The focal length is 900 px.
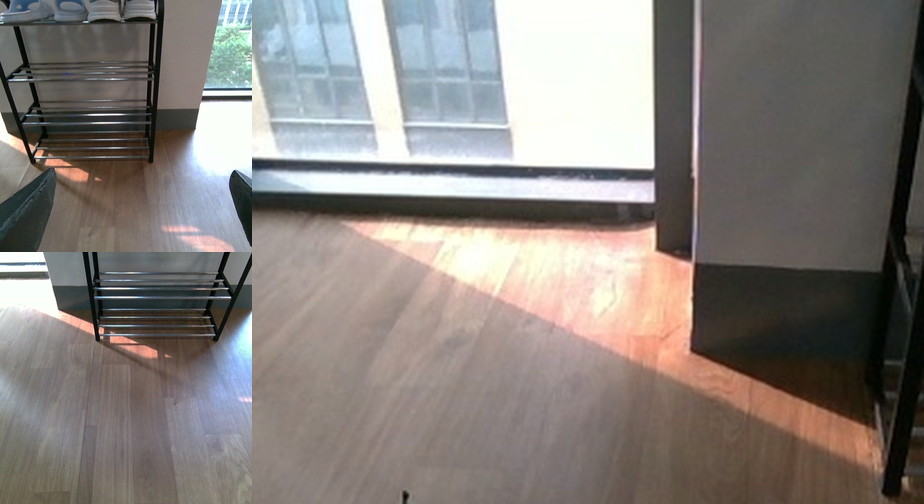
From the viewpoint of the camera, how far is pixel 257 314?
120.0 cm

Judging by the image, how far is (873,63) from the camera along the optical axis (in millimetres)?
841

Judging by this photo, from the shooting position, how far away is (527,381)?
980 millimetres

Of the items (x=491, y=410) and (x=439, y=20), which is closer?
(x=491, y=410)

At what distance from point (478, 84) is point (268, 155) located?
0.38 m

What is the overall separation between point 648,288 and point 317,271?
0.47 metres

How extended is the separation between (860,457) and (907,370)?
0.13m

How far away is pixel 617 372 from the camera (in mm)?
982

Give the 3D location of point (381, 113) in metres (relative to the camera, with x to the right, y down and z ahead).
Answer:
(-0.339, -0.226, 1.588)

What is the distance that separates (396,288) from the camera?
121.8 cm

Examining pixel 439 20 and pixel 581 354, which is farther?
pixel 439 20

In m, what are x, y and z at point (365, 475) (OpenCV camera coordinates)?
(-0.209, 0.213, 0.867)

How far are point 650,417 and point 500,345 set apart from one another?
9.09 inches

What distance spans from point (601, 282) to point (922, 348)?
531 mm

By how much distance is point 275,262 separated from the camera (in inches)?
52.52

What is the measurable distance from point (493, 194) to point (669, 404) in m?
0.59

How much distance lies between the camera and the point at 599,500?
80.2 centimetres

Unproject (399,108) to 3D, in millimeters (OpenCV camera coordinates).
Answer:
(-308, -233, 1579)

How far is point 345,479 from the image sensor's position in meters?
0.86

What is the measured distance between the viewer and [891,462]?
76.5 cm
